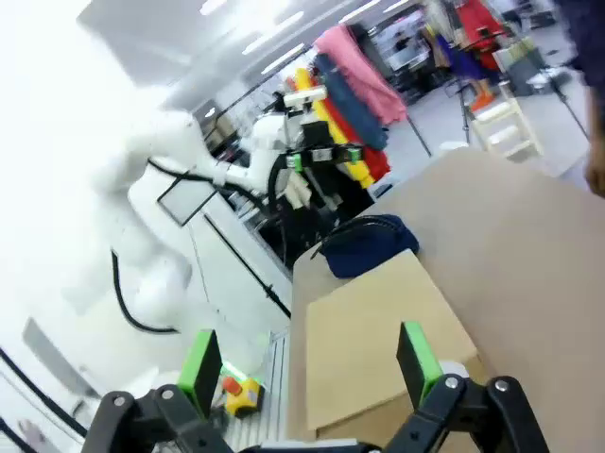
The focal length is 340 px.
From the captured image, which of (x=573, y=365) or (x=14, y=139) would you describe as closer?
(x=573, y=365)

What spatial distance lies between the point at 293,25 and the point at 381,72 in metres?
3.383

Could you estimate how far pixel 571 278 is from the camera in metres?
0.327

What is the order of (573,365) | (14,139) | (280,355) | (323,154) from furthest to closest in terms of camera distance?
(14,139), (280,355), (323,154), (573,365)

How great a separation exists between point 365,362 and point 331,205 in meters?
1.661

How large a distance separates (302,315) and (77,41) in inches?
81.73

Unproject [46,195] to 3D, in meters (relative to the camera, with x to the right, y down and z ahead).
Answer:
(-1.077, -0.160, 1.150)

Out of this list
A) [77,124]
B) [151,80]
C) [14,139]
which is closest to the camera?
[14,139]

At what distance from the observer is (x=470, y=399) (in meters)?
0.089

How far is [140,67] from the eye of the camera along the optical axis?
2755mm

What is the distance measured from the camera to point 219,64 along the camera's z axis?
413.5 cm

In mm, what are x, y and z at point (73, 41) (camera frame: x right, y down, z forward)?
(-1375, -1155, 1478)

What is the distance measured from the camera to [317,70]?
1771 millimetres

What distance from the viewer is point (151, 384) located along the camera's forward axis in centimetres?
103.9

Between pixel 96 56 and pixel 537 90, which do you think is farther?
pixel 537 90

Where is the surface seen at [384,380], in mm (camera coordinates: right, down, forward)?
(81, 147, 314)

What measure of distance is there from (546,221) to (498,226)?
9.1 cm

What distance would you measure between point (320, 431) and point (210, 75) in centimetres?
479.9

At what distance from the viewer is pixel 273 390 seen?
77.9 centimetres

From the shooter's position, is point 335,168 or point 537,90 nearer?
point 335,168

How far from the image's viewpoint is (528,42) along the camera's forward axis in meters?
2.579

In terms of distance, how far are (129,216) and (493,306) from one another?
847 mm

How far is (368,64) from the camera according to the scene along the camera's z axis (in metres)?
1.803
